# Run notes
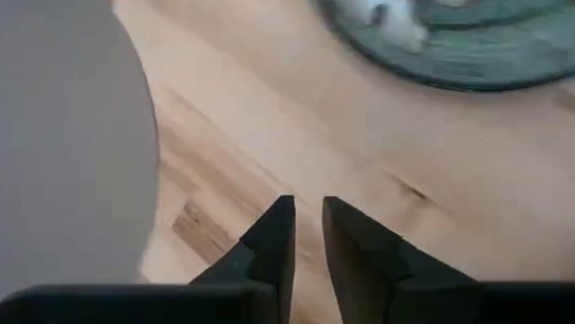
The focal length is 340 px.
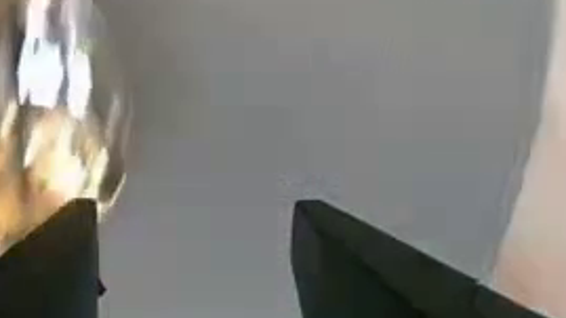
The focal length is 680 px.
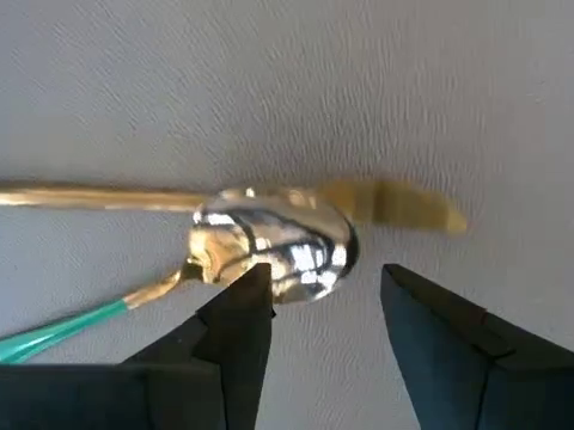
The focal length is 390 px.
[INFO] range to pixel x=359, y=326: 14.7 centimetres.
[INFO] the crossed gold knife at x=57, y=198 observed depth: 15.2 centimetres.
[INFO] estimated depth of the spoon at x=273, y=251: 13.2 centimetres.
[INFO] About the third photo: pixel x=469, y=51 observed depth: 11.5 centimetres.
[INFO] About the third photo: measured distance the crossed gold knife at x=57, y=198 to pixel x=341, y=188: 10.9 centimetres.
